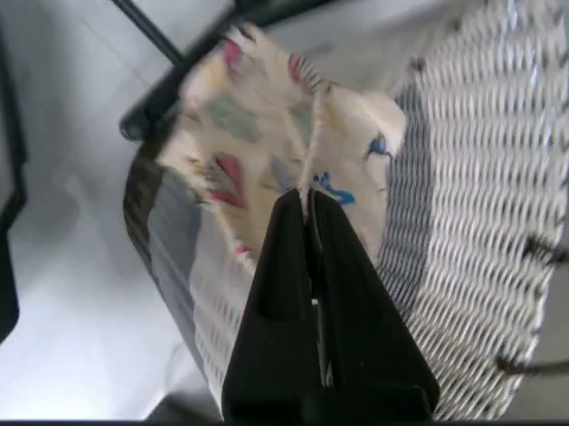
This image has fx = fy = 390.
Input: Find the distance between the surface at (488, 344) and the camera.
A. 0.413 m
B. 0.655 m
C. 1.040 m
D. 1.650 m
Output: A
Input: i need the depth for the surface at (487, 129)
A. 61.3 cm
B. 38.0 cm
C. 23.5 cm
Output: B
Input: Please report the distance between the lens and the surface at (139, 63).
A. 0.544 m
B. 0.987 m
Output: A
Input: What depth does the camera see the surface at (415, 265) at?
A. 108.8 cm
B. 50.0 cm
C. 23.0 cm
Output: B
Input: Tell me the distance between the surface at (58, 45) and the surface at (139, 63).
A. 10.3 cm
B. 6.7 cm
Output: A
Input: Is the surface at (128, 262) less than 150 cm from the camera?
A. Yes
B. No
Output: A
